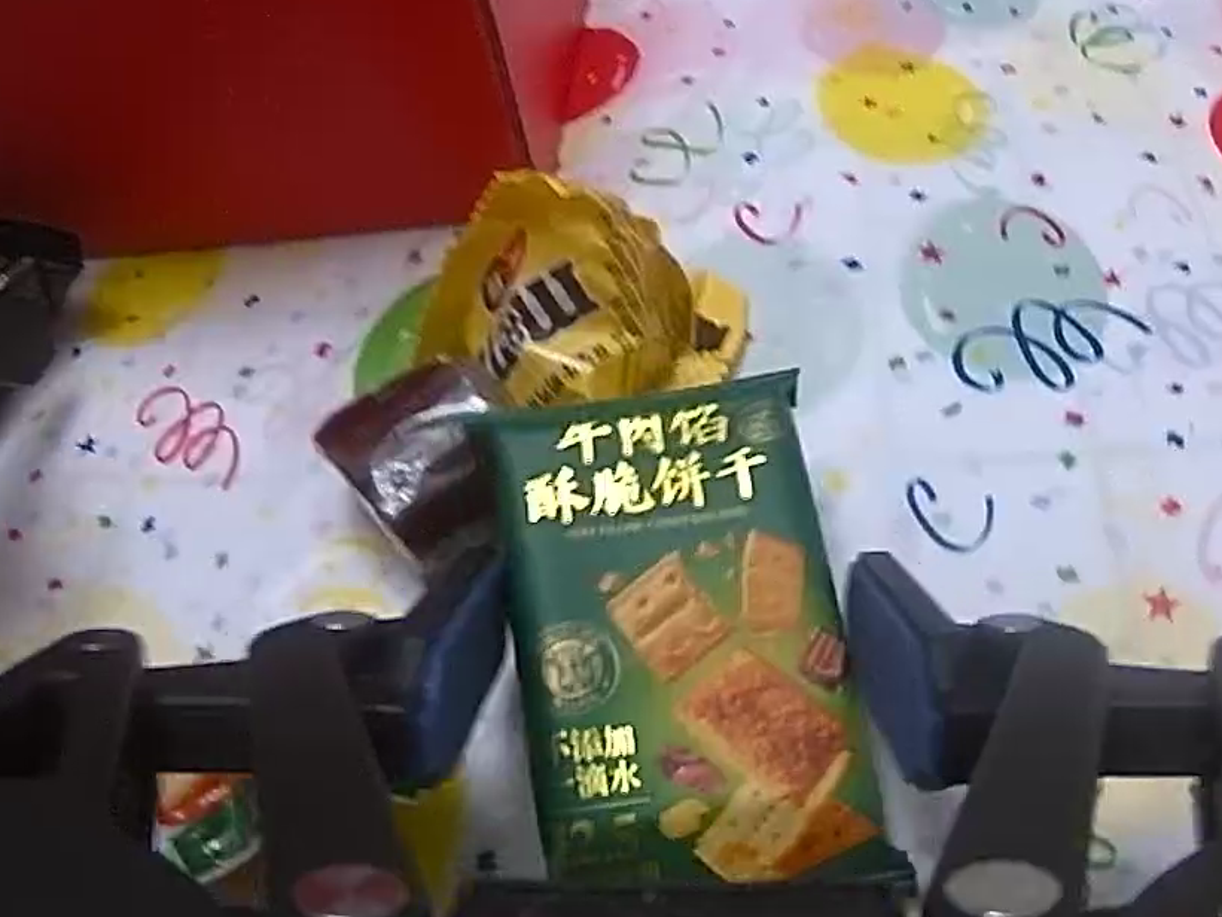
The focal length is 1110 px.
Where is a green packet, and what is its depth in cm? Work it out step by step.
Position in the image: (700, 736)
Opposite edges: (520, 673), (838, 624)
Apparent size = √((838 - 520)² + (673 - 624)²) = 322 px
Actual size ≈ 3.7 cm
Depth = focal length · actual size / apparent size = 1110 · 3.7 / 322 = 12.8 cm
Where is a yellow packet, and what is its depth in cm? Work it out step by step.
Position in the image: (558, 286)
Opposite edges: (451, 248), (682, 355)
Apparent size = √((682 - 451)² + (355 - 248)²) = 255 px
Actual size ≈ 4.7 cm
Depth = focal length · actual size / apparent size = 1110 · 4.7 / 255 = 20.5 cm
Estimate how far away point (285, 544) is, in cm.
19.9
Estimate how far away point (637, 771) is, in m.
0.117
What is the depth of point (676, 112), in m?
0.279
